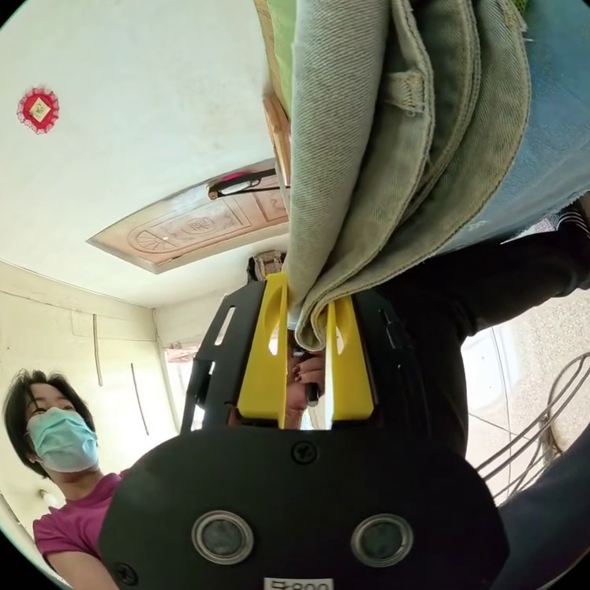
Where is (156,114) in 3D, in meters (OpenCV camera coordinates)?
(-0.718, -0.891, 0.765)

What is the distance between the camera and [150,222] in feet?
5.42

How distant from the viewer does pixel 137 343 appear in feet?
10.68

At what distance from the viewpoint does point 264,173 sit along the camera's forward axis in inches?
54.26

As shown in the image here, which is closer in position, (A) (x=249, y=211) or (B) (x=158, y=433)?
(A) (x=249, y=211)

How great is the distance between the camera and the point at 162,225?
1.76 meters

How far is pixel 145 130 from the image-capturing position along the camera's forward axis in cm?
82.9

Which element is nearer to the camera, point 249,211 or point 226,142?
point 226,142

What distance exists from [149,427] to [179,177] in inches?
149.62

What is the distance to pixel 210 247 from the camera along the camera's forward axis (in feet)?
8.09

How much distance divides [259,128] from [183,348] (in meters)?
3.74

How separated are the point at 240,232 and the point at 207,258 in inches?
21.13

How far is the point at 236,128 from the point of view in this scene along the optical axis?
1.02m

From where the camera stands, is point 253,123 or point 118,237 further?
point 118,237

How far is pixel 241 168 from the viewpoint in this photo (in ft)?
4.46

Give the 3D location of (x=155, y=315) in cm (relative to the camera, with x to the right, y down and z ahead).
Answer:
(-268.0, 40.6, 381.2)

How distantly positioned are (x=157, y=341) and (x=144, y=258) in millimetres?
2165
